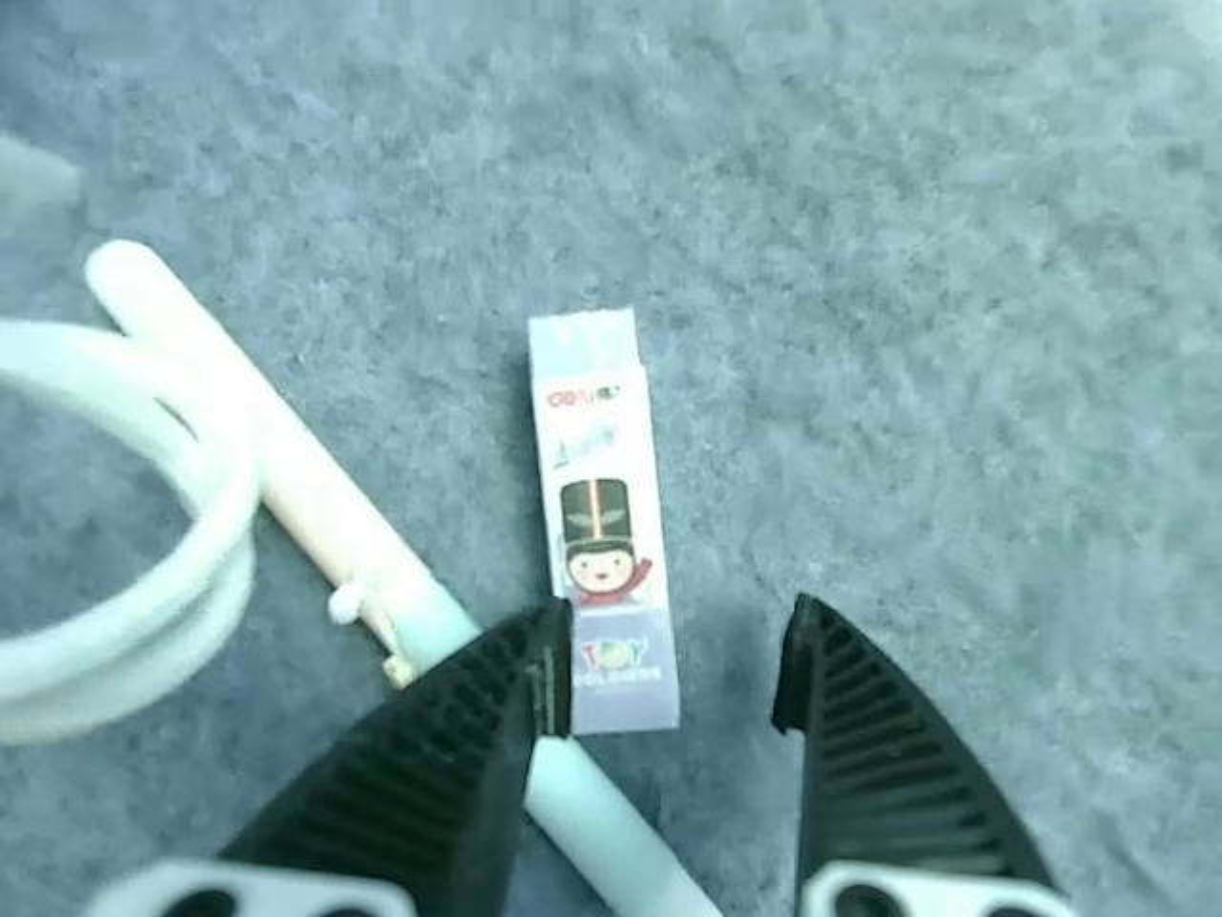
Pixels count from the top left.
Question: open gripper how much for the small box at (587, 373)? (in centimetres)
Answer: 1.8

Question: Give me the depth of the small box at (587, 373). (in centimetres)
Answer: 13.5

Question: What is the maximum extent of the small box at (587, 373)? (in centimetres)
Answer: 6.6

